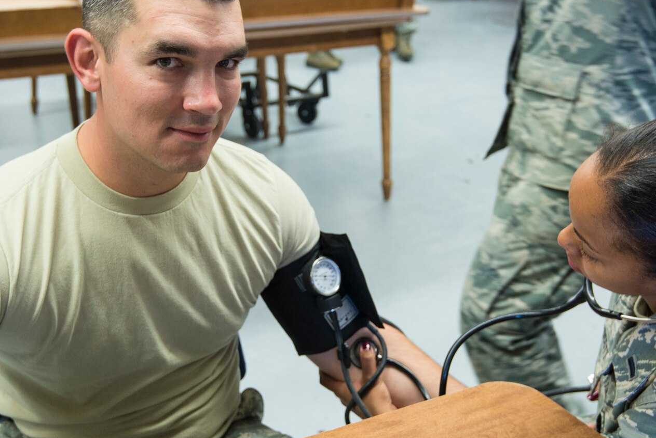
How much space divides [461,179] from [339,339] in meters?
2.27

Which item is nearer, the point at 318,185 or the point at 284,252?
the point at 284,252

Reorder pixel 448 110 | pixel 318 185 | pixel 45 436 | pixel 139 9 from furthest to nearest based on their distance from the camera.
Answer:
1. pixel 448 110
2. pixel 318 185
3. pixel 45 436
4. pixel 139 9

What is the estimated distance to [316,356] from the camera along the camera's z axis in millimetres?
1288

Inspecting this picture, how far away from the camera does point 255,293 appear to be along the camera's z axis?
1.23 m

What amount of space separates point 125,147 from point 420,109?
3373 millimetres

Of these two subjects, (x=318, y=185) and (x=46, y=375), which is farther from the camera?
(x=318, y=185)

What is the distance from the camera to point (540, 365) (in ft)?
5.75

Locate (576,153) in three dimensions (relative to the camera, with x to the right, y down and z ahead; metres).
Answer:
(0.52, -0.14, 1.63)

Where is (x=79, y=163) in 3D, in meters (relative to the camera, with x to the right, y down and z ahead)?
(-0.33, -0.07, 1.08)

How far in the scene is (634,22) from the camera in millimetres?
1603

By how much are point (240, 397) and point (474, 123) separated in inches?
118

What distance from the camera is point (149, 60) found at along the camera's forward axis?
0.98 meters

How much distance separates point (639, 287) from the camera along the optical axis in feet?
3.09

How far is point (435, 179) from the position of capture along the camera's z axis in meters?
3.38

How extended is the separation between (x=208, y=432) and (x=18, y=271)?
41 cm

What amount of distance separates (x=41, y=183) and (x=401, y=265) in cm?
172

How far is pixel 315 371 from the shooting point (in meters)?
2.12

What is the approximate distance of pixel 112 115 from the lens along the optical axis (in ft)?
3.37

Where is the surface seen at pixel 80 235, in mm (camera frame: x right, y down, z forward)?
(-320, 22, 1060)

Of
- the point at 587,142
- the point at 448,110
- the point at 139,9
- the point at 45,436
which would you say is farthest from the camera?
the point at 448,110

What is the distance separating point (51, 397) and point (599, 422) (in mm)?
766

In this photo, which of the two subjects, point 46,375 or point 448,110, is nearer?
point 46,375
